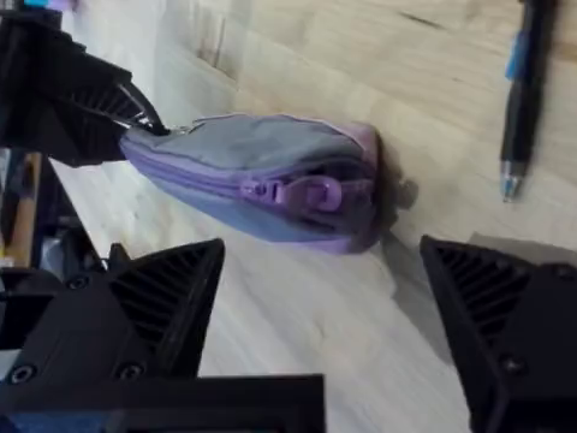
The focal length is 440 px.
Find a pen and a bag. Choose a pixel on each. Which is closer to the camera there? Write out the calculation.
Pen: at (533, 47), depth ≈ 19.8 cm
Bag: at (273, 172), depth ≈ 22.0 cm
Compare the depths: 19.8 < 22.0
Closer: pen
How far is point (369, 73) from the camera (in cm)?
27.7
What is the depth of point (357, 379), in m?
0.29
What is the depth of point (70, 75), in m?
0.34
